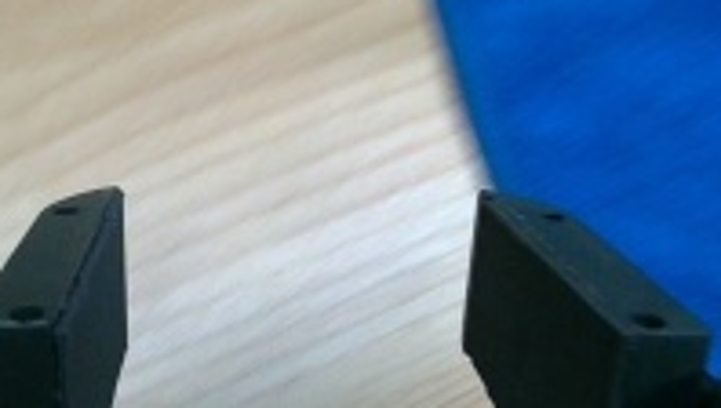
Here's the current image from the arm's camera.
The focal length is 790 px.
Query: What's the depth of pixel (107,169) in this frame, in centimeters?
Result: 15.2
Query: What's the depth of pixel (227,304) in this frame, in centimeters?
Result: 14.2
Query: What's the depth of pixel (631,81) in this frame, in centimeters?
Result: 18.9
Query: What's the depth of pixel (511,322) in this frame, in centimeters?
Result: 9.3
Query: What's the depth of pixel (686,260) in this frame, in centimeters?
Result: 16.9
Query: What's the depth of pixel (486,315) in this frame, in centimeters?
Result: 10.0
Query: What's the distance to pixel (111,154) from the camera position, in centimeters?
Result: 15.3
